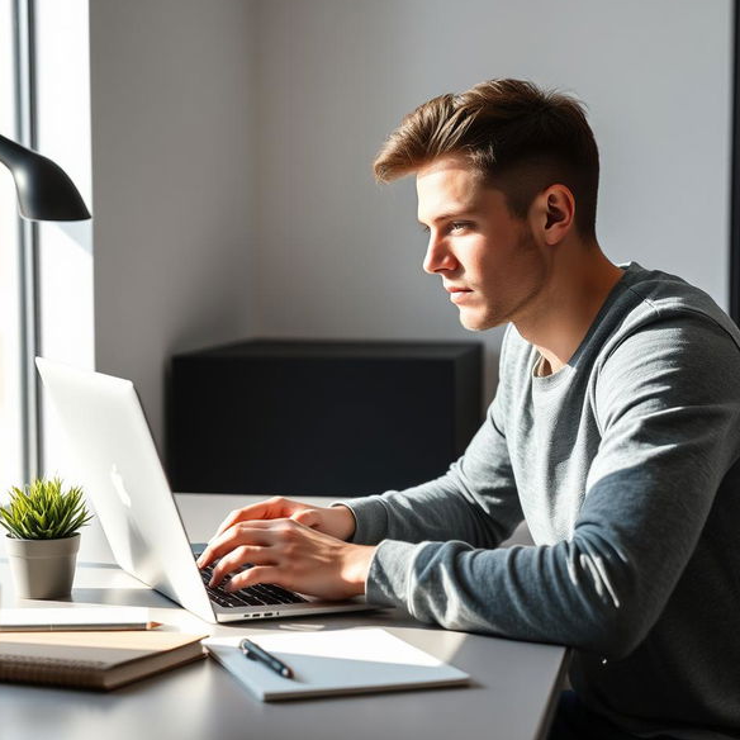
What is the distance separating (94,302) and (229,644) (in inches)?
47.0

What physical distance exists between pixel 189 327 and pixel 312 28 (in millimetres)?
893

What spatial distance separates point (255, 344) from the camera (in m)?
2.94

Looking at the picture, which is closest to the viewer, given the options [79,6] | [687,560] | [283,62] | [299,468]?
[687,560]

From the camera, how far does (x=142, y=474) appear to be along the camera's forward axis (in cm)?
117

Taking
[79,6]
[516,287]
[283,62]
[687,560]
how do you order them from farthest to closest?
1. [283,62]
2. [79,6]
3. [516,287]
4. [687,560]

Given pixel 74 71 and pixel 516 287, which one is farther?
pixel 74 71

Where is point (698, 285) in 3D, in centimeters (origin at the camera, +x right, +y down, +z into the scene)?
(79, -20, 287)

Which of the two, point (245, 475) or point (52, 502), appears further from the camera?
point (245, 475)

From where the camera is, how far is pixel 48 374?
4.43 feet

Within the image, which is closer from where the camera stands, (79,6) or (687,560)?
(687,560)

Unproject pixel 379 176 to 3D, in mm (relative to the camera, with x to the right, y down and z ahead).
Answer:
(12, -237, 1461)

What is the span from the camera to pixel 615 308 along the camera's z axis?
129 cm

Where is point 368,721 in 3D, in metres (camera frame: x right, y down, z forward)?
(0.00, 0.27, 0.93)

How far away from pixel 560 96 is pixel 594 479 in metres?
0.49

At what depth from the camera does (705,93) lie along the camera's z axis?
9.42ft

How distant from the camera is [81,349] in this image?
7.18ft

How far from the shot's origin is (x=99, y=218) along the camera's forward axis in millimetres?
2189

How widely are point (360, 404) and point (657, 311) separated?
4.40ft

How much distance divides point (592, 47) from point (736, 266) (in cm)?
64

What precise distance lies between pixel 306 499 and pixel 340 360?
82cm

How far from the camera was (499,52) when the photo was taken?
9.68 ft

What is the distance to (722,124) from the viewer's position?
287 centimetres
